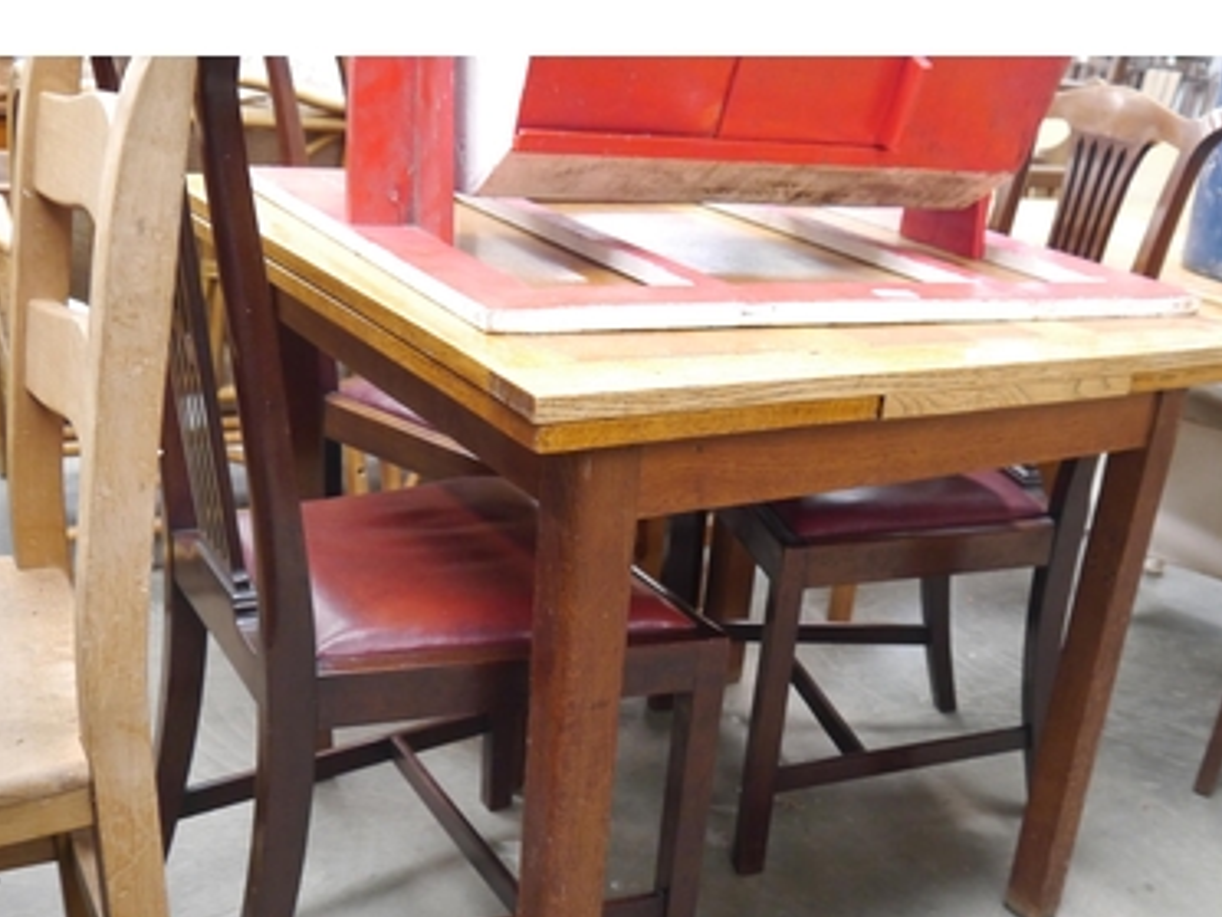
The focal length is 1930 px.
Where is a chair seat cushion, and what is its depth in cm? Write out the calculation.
Pixel: (438, 576)
Edges: (310, 560), (691, 622)
Apparent size = sqrt((691 - 310)^2 + (622 - 560)^2) = 386 px
Real size ≈ 39.9 cm
Depth = focal length * real size / apparent size = 1930 * 39.9 / 386 = 199.5 cm
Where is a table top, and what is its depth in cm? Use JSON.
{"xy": [750, 359], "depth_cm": 176.8}
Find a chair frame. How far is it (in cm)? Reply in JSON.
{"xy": [366, 691], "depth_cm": 188.5}
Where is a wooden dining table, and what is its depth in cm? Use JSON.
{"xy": [711, 458], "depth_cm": 178.5}
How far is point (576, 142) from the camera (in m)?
1.822
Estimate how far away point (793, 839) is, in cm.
263.2
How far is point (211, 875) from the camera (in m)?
2.368
